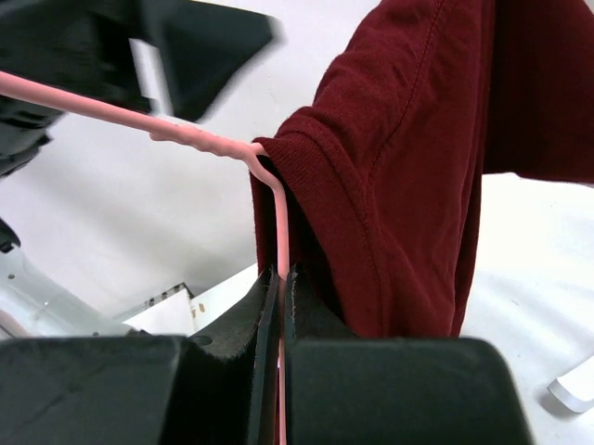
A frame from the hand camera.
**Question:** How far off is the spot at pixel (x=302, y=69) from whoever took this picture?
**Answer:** approx. 693 mm

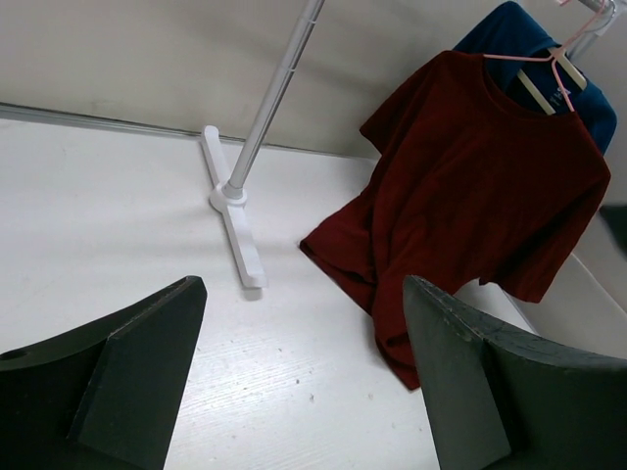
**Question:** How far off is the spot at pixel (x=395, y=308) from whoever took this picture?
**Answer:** approx. 603 mm

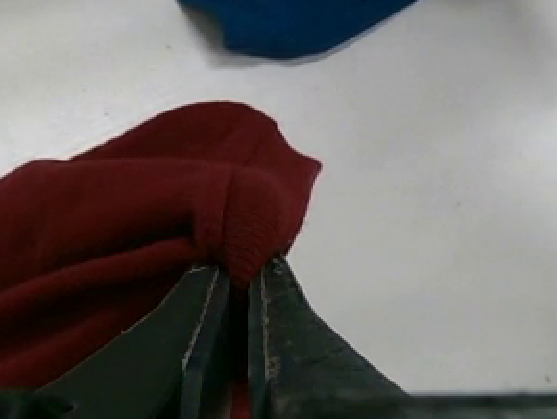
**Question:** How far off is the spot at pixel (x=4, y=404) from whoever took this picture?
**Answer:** approx. 36 mm

